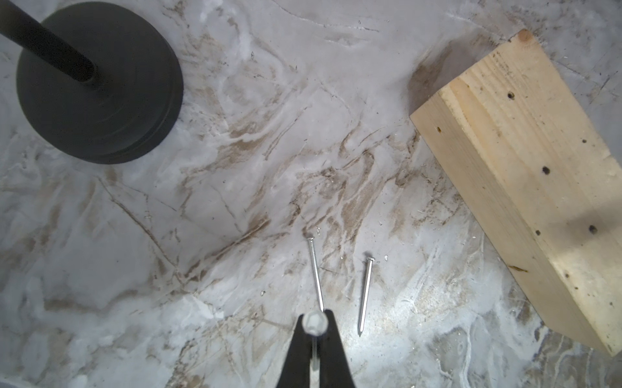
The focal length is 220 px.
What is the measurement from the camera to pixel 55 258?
167 mm

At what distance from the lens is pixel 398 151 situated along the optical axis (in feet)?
0.593

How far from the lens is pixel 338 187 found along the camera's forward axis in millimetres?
178

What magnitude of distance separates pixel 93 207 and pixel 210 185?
0.090 m

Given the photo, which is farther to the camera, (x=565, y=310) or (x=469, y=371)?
(x=469, y=371)

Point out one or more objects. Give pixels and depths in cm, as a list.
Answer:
- table (236, 202): 17.4 cm
- nail (314, 325): 8.4 cm

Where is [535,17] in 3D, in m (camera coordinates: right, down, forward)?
(0.199, -0.151, 0.191)

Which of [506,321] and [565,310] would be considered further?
[506,321]

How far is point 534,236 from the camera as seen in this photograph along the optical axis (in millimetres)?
142

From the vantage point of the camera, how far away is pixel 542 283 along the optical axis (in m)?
0.156

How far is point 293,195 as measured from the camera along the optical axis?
176 millimetres

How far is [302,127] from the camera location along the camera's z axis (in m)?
0.179

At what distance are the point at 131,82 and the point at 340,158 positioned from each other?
0.166 metres

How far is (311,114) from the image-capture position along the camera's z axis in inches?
7.08

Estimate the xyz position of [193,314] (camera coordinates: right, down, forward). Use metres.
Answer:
(-0.087, 0.082, 0.169)

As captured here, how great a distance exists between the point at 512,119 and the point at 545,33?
0.122 metres

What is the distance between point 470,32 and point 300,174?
0.612ft
